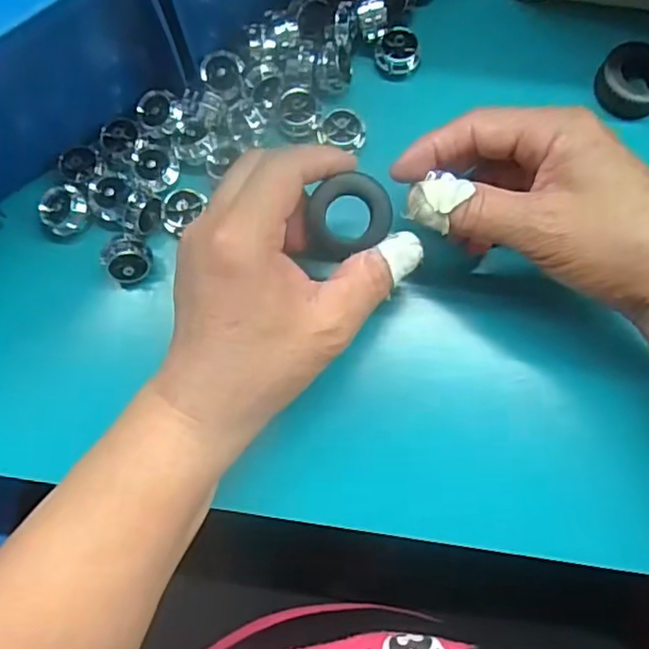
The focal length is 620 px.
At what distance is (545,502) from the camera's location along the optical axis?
0.320 meters

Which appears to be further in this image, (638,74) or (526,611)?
(526,611)

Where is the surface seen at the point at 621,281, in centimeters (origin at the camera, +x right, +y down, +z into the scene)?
(11.7, -1.7, 24.5)

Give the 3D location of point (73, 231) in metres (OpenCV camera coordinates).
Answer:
(-0.129, -0.048, 0.320)

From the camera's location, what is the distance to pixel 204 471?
0.252 meters

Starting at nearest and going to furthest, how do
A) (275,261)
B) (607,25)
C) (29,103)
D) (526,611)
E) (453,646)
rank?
(275,261), (453,646), (29,103), (607,25), (526,611)

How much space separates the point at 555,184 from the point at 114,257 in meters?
0.205

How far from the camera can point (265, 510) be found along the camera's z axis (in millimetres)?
326

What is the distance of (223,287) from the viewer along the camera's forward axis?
24.1 cm

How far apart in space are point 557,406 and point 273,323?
0.158 m

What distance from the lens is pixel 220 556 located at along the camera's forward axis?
0.664 m

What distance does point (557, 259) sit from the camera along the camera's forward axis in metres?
0.250

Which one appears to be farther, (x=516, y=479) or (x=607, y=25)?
(x=607, y=25)

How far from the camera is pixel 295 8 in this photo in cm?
34.1

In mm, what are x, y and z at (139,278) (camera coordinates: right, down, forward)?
(-93, -23, 312)

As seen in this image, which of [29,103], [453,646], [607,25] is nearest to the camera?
[453,646]

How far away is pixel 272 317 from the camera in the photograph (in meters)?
0.245

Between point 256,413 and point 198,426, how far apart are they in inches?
0.93

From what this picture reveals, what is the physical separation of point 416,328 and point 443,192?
101 millimetres

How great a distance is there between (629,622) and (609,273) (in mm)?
492

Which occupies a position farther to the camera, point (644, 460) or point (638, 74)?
point (638, 74)

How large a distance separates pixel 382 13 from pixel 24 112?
19.7 cm

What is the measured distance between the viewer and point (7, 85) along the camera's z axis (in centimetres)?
28.8
